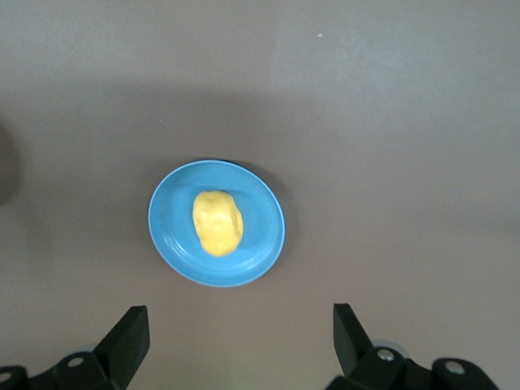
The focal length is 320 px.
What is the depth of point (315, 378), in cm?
55.2
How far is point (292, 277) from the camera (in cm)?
48.8
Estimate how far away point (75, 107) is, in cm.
43.5
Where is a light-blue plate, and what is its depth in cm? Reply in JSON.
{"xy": [171, 219], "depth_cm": 46.6}
